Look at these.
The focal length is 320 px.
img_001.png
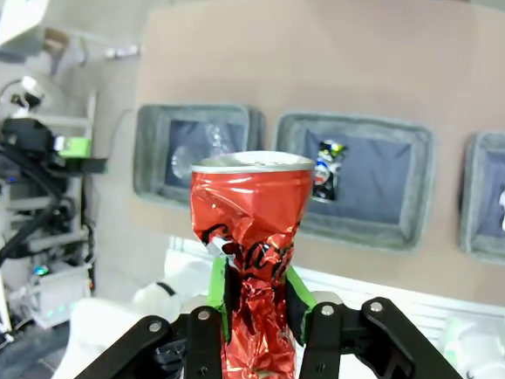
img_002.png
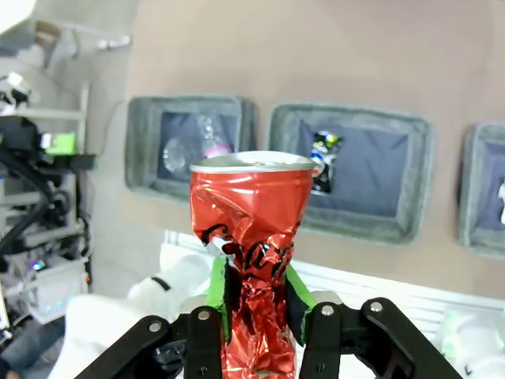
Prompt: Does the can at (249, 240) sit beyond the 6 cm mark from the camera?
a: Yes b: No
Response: a

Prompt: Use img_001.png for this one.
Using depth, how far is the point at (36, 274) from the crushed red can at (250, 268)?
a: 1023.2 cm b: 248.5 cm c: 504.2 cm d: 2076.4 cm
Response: b

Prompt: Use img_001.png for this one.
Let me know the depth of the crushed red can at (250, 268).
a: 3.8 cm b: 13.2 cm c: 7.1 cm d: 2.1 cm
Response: b

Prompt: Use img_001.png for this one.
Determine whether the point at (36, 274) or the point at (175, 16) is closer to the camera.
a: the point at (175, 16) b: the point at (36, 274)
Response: a

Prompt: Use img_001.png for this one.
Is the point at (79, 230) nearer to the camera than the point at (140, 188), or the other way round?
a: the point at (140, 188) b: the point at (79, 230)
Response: a

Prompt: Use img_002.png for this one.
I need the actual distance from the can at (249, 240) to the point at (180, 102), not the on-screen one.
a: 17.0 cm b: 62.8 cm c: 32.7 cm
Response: b

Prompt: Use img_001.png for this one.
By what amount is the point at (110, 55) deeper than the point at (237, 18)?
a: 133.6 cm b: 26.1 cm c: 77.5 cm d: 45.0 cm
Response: a

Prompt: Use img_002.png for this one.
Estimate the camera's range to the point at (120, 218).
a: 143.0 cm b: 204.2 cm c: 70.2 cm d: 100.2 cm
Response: b

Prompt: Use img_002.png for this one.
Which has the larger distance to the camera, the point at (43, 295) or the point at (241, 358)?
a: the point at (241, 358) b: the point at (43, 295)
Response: b

